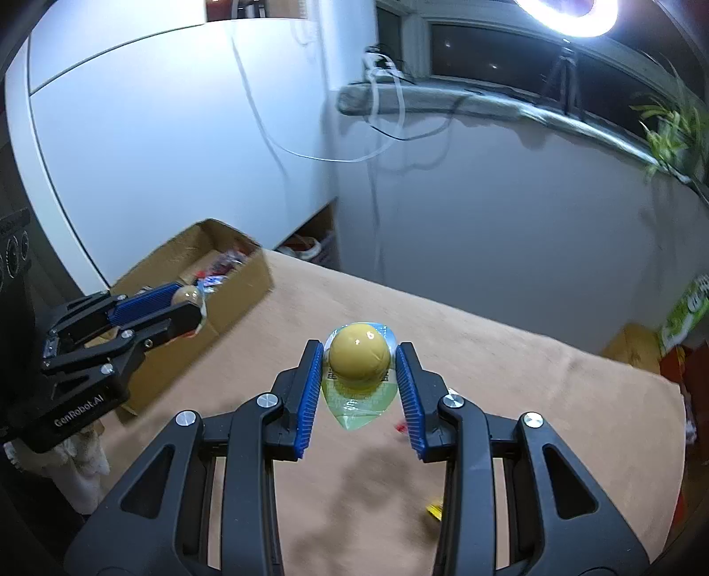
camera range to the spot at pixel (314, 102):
0.554 metres.
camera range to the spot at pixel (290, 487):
0.171 metres.
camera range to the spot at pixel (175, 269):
0.354 metres.
